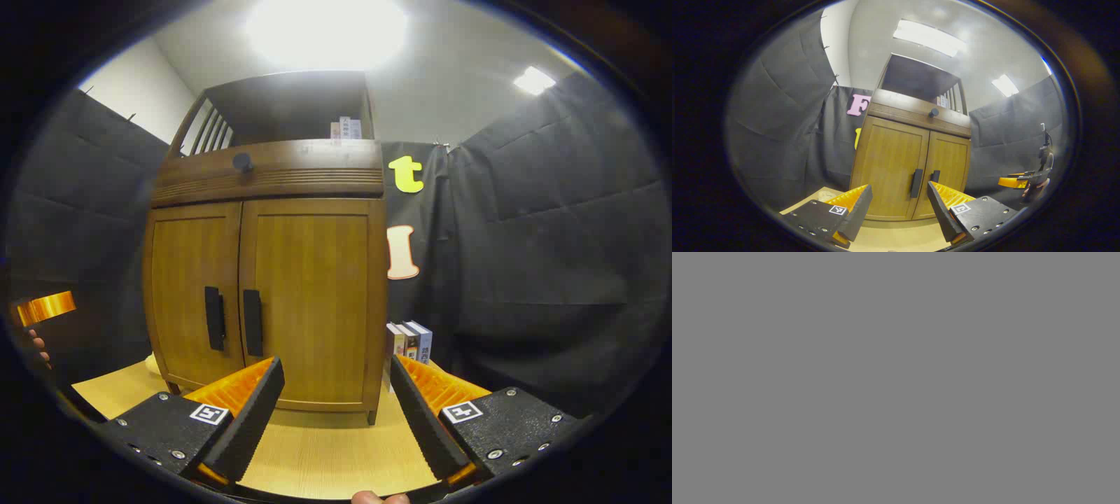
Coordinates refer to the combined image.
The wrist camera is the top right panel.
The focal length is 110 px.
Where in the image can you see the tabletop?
(899, 238)

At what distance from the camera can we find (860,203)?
0.247ft

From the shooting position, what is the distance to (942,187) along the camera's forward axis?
0.366 ft

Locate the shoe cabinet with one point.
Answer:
(913,153)

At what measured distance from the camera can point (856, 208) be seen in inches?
2.58

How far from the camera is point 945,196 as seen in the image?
0.299 ft
